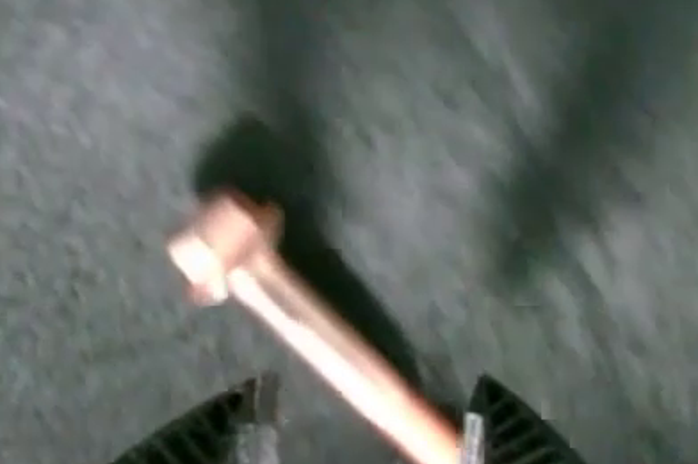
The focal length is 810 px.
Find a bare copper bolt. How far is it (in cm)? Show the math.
Pixel: (307, 349)
Opposite edges: (191, 218), (449, 420)
Span in the image = √((449 - 191)² + (420 - 218)²) = 328 px
Physical span ≈ 5.8 cm
Distance = focal length · physical span / span in the image = 810 · 5.8 / 328 = 14.3 cm
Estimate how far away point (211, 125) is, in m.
0.127
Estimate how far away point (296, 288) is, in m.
0.136
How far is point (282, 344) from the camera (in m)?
0.143
